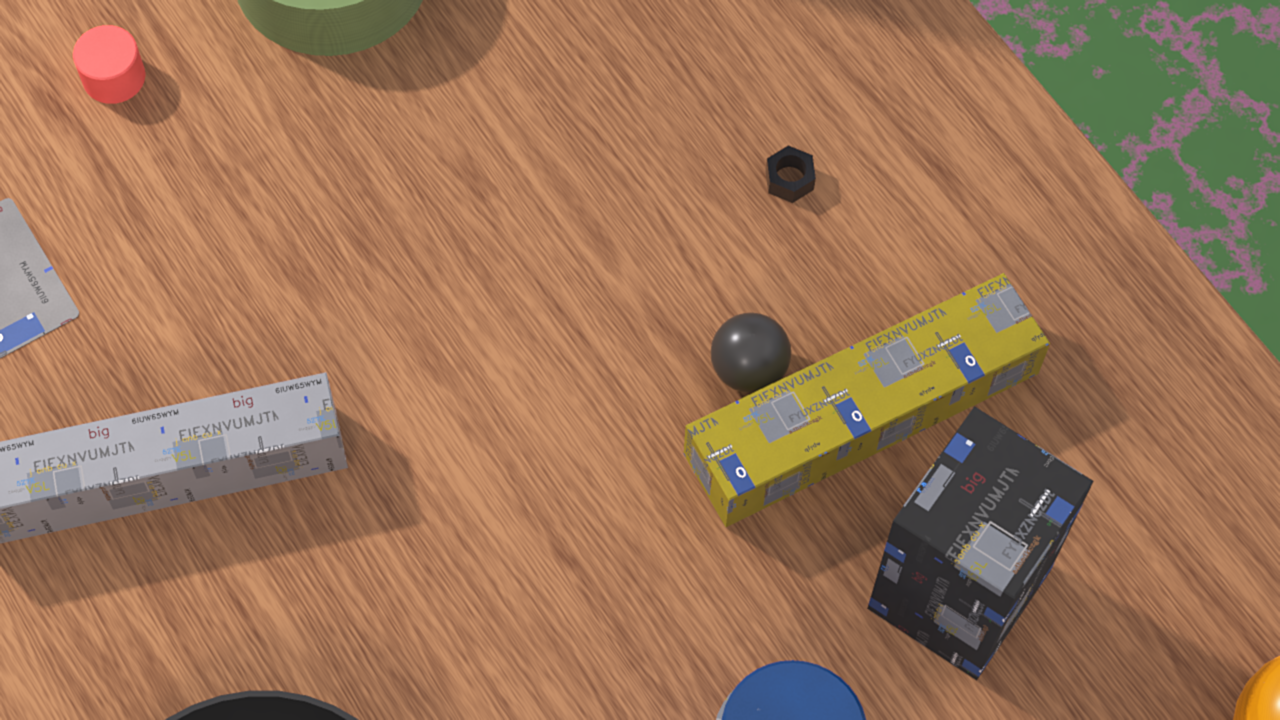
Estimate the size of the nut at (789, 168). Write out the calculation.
Physical size ≈ 3.2 cm
Edges: (787, 146), (793, 201)
Size in pixels = √((793 − 787)² + (201 − 146)²) = 55 px
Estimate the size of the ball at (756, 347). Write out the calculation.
Physical size ≈ 4.2 cm
Edges: (714, 369), (786, 333)
Size in pixels = √((786 − 714)² + (369 − 333)²) = 80 px
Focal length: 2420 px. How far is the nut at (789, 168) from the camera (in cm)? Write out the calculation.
Depth = focal length × physical size ÷ size in pixels = 2420 × 3.2 ÷ 55 = 140.8 cm
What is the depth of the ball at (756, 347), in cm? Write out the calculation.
Depth = focal length × physical size ÷ size in pixels = 2420 × 4.2 ÷ 80 = 127.0 cm
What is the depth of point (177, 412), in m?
1.236
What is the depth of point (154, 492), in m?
1.241
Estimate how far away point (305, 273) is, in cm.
132.1
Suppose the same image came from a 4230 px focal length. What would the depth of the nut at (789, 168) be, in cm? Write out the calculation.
Depth = focal length × physical size ÷ size in pixels = 4230 × 3.2 ÷ 55 = 246.1 cm
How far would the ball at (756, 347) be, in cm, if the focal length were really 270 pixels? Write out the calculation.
Depth = focal length × physical size ÷ size in pixels = 270 × 4.2 ÷ 80 = 14.2 cm
